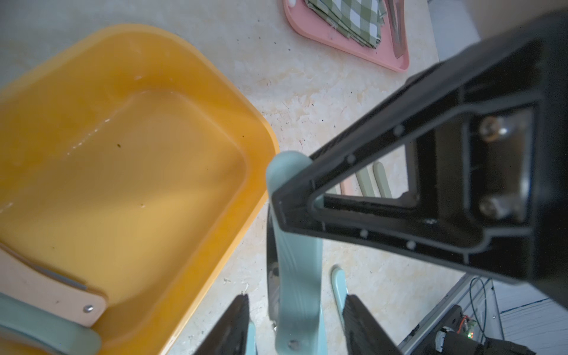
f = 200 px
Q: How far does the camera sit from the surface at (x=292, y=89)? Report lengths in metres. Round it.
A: roughly 0.30 metres
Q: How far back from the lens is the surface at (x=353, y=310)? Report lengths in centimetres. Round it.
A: roughly 8 centimetres
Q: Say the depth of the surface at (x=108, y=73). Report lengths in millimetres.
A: roughly 156 millimetres
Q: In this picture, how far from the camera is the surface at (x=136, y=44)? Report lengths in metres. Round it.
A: roughly 0.15 metres
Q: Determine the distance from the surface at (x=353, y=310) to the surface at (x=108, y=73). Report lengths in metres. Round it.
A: roughly 0.23 metres
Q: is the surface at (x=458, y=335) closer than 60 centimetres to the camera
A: yep
